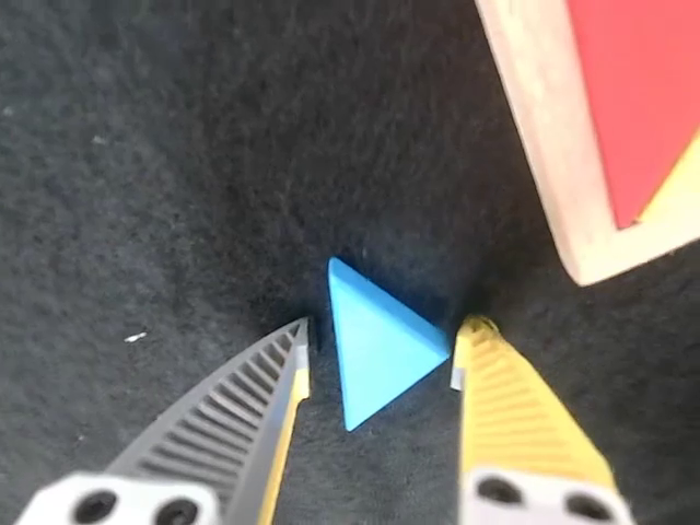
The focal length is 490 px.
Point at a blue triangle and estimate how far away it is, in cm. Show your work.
Position in the image: (389, 347)
Endpoints: (337, 344), (443, 332)
Span in the image = sqrt((443 - 337)^2 + (344 - 332)^2) = 107 px
True span: about 2.7 cm
Depth = focal length * true span / span in the image = 490 * 2.7 / 107 = 12.4 cm
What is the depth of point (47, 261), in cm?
11.1
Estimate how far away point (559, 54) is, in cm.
8.7
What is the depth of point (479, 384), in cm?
10.1
